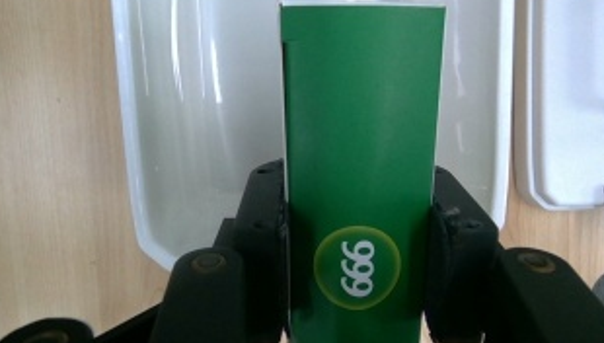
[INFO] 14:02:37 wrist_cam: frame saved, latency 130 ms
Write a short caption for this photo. Gripper holding a box above a tray
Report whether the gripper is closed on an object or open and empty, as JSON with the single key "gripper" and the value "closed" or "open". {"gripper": "closed"}
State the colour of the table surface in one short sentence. The table surface is light brown.
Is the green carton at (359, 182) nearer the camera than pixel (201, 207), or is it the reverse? the green carton at (359, 182)
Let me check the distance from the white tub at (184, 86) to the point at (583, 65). 28.8 cm
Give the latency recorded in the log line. 130 ms
